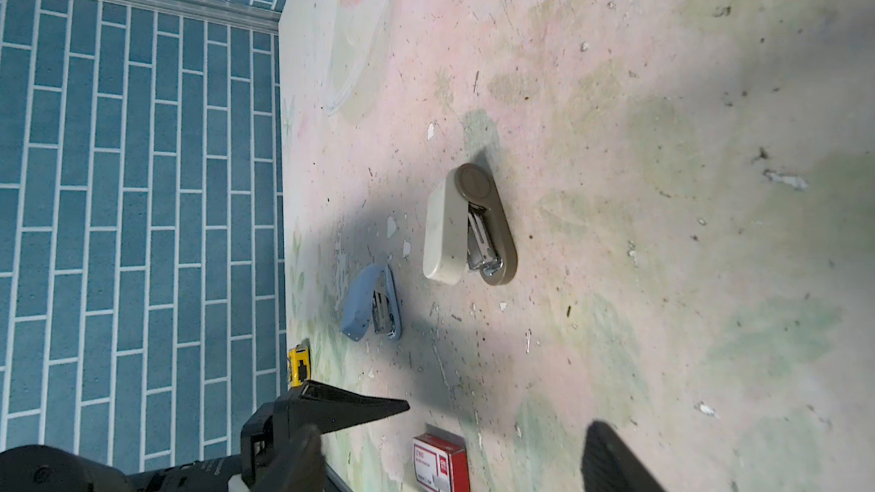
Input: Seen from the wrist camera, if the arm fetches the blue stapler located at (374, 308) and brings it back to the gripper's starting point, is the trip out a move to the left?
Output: Yes.
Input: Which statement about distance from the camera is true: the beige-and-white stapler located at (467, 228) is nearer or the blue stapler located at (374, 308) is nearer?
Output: The beige-and-white stapler is nearer.
